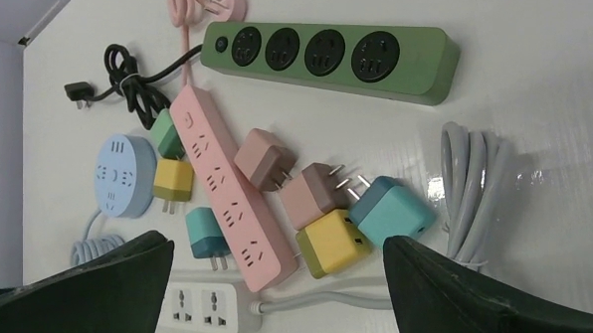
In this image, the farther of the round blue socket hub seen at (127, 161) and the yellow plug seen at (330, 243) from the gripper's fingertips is the round blue socket hub.
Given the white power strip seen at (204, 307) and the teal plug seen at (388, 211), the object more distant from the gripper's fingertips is the white power strip.
